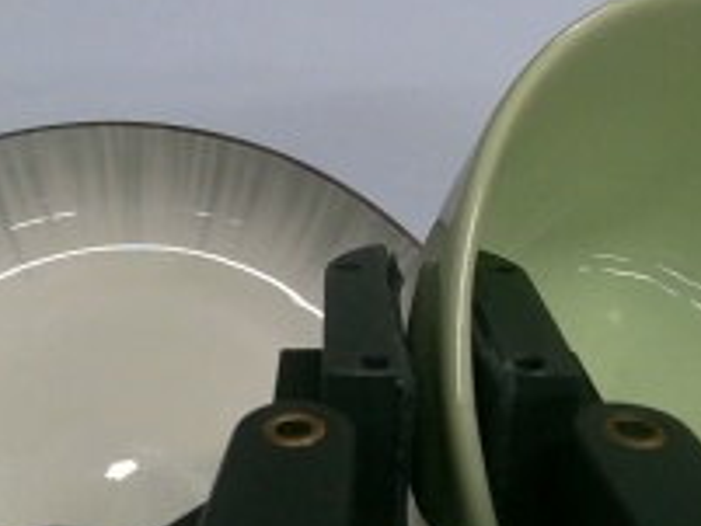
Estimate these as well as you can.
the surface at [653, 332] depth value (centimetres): 14.5
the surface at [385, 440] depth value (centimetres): 7.4
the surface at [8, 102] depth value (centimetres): 23.2
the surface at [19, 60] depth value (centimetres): 24.1
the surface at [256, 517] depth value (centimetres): 5.8
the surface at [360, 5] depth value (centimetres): 29.1
